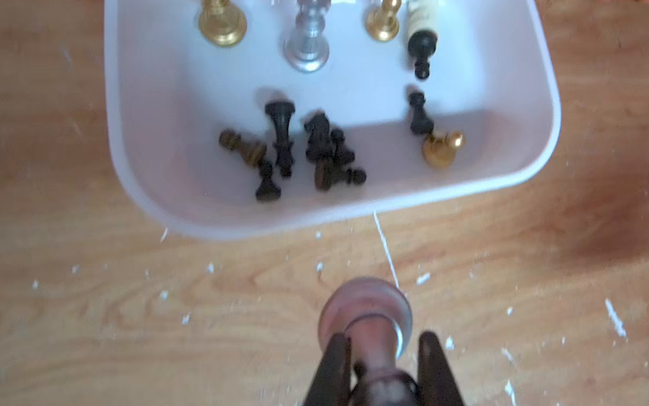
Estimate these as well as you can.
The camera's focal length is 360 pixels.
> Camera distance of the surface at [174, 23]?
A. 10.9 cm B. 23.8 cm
B.
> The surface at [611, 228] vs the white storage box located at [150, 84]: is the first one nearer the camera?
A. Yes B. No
B.
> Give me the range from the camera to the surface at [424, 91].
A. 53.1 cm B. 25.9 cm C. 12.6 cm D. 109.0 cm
B.
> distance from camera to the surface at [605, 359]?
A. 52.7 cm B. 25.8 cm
B.
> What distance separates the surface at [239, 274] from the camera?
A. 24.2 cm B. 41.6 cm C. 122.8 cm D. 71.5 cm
A.
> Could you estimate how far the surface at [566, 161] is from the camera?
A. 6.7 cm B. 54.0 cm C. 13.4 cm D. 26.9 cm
D.
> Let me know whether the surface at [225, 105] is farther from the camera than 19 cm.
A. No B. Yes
B.
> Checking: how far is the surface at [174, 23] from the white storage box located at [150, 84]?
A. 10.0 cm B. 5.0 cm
B.
